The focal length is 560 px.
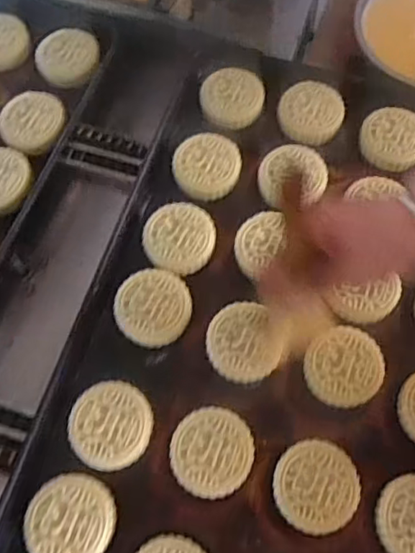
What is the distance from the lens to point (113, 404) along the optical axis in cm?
51.7

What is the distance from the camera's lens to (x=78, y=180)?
655mm

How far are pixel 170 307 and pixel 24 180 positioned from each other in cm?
21.1

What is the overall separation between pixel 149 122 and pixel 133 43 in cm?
10.5

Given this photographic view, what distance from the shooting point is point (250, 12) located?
2.424 feet

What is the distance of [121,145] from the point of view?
25.68 inches

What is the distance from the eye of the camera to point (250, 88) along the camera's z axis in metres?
0.633

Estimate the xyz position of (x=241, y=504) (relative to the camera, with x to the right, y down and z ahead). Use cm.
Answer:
(3.1, 19.9, 50.7)

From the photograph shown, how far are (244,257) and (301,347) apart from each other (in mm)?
106

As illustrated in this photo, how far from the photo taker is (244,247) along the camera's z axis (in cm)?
56.3

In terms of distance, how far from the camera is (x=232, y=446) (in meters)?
0.499

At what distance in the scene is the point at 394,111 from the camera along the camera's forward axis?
24.06 inches

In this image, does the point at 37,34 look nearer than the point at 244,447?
No

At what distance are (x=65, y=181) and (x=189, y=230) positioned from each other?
17.2 centimetres

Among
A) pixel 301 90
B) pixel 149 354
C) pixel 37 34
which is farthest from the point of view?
pixel 37 34

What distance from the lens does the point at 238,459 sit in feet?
1.623

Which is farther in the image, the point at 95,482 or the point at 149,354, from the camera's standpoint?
the point at 149,354

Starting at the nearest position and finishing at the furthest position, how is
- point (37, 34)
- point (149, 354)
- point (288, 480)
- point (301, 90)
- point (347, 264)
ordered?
1. point (347, 264)
2. point (288, 480)
3. point (149, 354)
4. point (301, 90)
5. point (37, 34)

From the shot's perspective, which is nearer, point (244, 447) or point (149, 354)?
point (244, 447)

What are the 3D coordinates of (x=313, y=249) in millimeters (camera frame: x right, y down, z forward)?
(81, -21, 425)

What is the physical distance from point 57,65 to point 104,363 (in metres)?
0.357

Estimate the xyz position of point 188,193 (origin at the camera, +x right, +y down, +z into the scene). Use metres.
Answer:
(-0.020, -0.092, 0.607)

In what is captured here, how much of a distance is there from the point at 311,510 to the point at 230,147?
36.6cm
